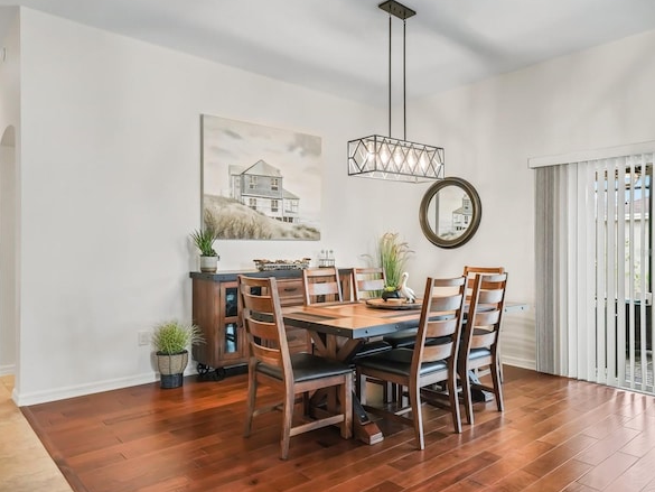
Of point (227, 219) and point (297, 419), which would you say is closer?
point (297, 419)

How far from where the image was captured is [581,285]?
171 inches

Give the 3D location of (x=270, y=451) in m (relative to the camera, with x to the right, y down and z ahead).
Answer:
(-0.32, 1.14, 2.71)

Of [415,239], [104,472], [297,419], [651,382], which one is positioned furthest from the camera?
[415,239]

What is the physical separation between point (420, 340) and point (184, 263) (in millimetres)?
2426

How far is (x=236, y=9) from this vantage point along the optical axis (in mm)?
3604

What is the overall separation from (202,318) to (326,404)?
149 centimetres

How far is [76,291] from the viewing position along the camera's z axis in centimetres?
377

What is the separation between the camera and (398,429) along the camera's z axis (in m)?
3.05

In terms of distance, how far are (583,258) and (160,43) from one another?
412cm

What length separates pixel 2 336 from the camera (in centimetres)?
439

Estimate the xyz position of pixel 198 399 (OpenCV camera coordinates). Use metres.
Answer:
(-0.97, 1.16, 3.67)

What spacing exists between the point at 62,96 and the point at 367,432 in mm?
3300

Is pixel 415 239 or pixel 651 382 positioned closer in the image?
pixel 651 382

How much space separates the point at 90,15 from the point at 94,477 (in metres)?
3.22

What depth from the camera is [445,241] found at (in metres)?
5.52

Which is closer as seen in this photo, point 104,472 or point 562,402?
point 104,472

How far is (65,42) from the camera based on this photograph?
375 centimetres

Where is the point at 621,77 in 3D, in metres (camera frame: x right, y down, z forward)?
(2.47, -1.41, 4.17)

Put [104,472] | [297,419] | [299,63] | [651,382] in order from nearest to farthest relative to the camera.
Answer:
[104,472] → [297,419] → [651,382] → [299,63]

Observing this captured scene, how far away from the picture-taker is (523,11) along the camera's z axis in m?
3.65

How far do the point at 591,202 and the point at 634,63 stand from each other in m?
1.17

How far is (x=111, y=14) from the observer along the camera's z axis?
12.0 feet
